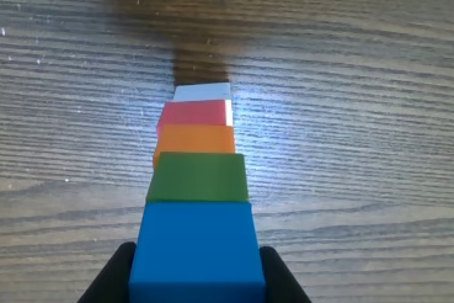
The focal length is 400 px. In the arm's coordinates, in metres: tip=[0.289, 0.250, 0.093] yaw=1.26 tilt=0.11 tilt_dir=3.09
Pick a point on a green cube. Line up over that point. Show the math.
Green cube: pixel (197, 176)
Spot straight below the gripper: (202, 268)
Gap right in the picture ≈ -0.003 m
Gap up in the picture ≈ 0.016 m
Picture right, in the arm's axes = (cos(yaw), sin(yaw)) = (cos(1.26), sin(1.26)) = (0.306, 0.952)
Picture up, in the arm's axes = (-sin(yaw), cos(yaw)) = (-0.952, 0.306)
Move = gap right × picture right + gap up × picture up = -0.003 × (0.306, 0.952) + 0.016 × (-0.952, 0.306) = (-0.016, 0.002) m
Target = tip + move = (0.289, 0.250) + (-0.016, 0.002) = (0.273, 0.252) m
Length of the move = √((-0.016)² + 0.002²) = 0.016 m
Lined up already (within 0.02 m)? 0.016 < 0.02, so yes
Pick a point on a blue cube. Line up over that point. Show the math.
Blue cube: pixel (196, 264)
Spot straight below the gripper: (202, 268)
Gap right in the picture ≈ -0.001 m
Gap up in the picture ≈ 0.013 m
Picture right, in the arm's axes = (cos(yaw), sin(yaw)) = (cos(1.26), sin(1.26)) = (0.306, 0.952)
Picture up, in the arm's axes = (-sin(yaw), cos(yaw)) = (-0.952, 0.306)
Move = gap right × picture right + gap up × picture up = -0.001 × (0.306, 0.952) + 0.013 × (-0.952, 0.306) = (-0.013, 0.003) m
Target = tip + move = (0.289, 0.250) + (-0.013, 0.003) = (0.276, 0.253) m
Length of the move = √((-0.013)² + 0.003²) = 0.013 m
Lined up already (within 0.02 m)? 0.013 < 0.02, so yes
